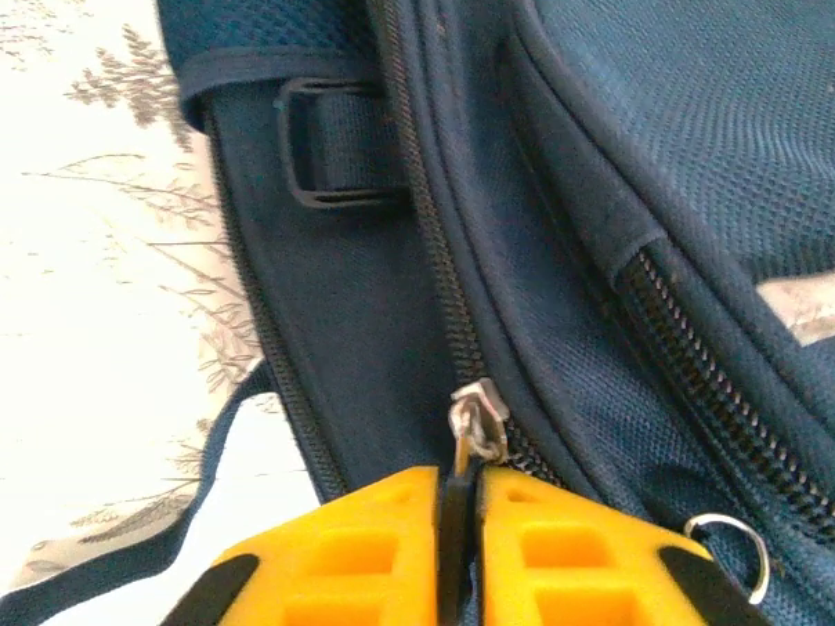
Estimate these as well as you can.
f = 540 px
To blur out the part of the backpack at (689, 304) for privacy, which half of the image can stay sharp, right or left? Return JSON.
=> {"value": "left"}
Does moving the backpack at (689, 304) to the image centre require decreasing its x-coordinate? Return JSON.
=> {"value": "yes"}
